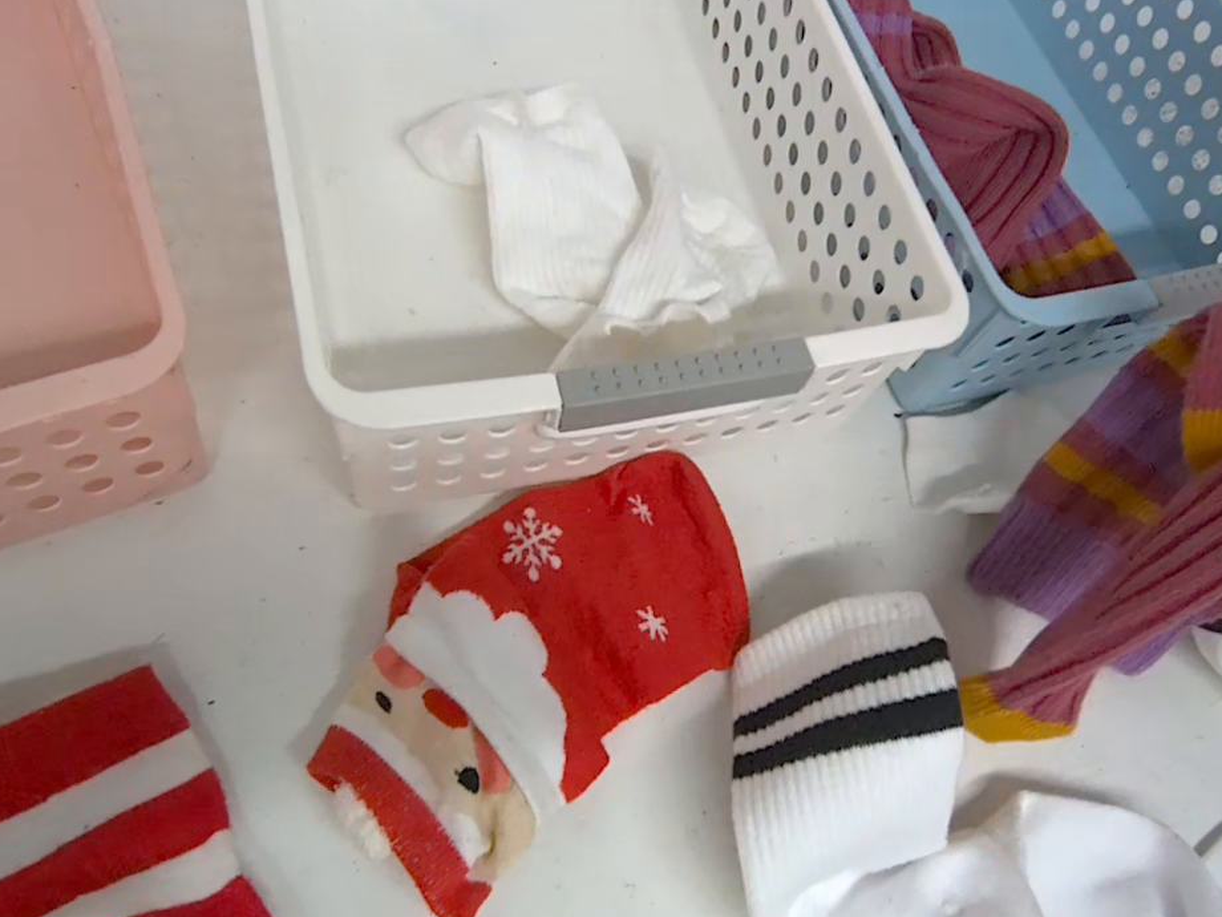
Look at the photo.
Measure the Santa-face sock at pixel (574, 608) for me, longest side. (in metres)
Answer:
0.152 m.
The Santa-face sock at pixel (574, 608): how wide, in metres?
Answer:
0.078 m.
